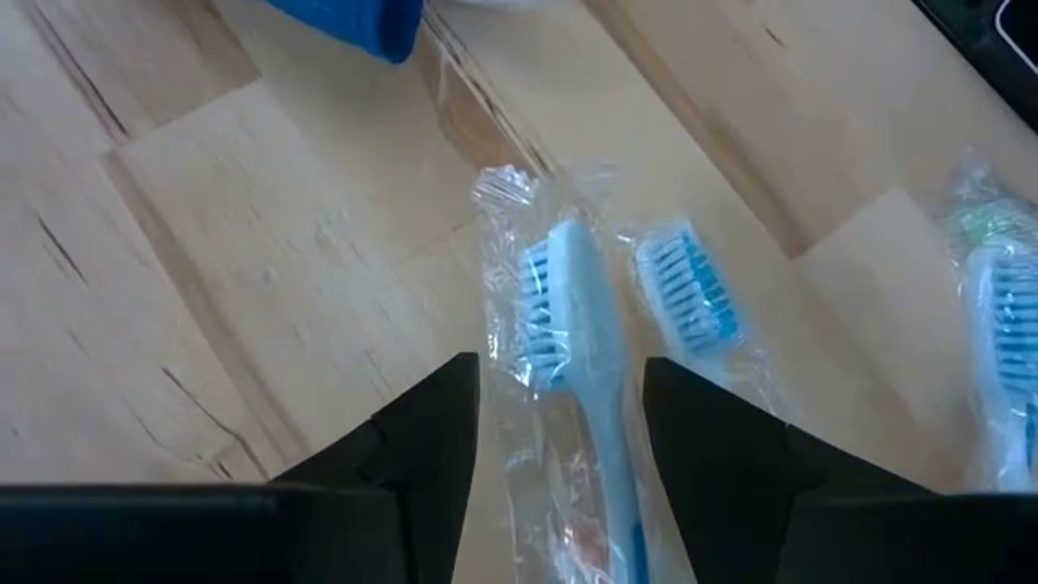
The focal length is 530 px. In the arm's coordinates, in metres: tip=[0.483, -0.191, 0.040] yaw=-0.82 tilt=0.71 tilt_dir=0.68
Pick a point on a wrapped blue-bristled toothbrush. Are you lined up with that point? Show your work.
Wrapped blue-bristled toothbrush: pixel (571, 351)
Going straight down, the gripper lands at: (563, 398)
Offset right in the picture ≈ 0.001 m
Offset up in the picture ≈ 0.010 m
Picture right, in the arm's axes = (cos(yaw), sin(yaw)) = (cos(-0.82), sin(-0.82)) = (0.682, -0.731)
Picture up, in the arm's axes = (-sin(yaw), cos(yaw)) = (0.731, 0.682)
Move = offset right · picture right + offset up · picture up = 0.001 · (0.682, -0.731) + 0.010 · (0.731, 0.682) = (0.008, 0.006) m
Goal = tip + move = (0.483, -0.191) + (0.008, 0.006) = (0.491, -0.185) m
Distance to move = √(0.008² + 0.006²) = 0.010 m
Lined up (within 0.02 m)? 0.010 < 0.02, so yes
